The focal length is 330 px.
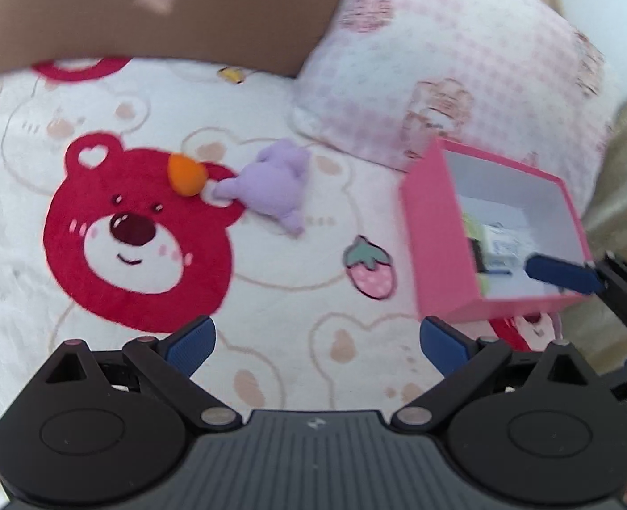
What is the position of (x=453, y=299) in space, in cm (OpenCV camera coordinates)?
(14.5, 4.7, 32.3)

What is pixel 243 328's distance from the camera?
0.312 m

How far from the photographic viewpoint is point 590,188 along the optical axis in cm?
51.4

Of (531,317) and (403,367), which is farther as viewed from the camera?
(531,317)

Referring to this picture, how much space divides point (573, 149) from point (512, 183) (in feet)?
0.616

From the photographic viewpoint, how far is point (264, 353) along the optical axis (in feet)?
1.010

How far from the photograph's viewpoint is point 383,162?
0.450 metres

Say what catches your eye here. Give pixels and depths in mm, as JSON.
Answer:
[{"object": "orange ball", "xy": [186, 174], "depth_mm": 326}, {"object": "purple plush toy", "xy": [273, 185], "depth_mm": 354}, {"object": "pink box", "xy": [438, 243], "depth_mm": 354}, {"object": "bear-print bedspread", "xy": [141, 297], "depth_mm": 289}]

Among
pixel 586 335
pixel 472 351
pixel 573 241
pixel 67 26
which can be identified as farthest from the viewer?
pixel 586 335

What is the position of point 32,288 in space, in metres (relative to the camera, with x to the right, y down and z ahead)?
(-0.281, 0.037, 0.245)

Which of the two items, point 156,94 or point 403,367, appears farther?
point 156,94

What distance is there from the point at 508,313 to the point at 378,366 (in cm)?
19.7

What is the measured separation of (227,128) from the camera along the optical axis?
1.300 ft

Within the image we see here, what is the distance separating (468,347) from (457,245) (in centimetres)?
25.0

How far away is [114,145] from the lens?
0.337m

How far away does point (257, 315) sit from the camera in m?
0.323

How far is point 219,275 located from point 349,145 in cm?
24.4

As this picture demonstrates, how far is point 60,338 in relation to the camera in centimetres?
24.0
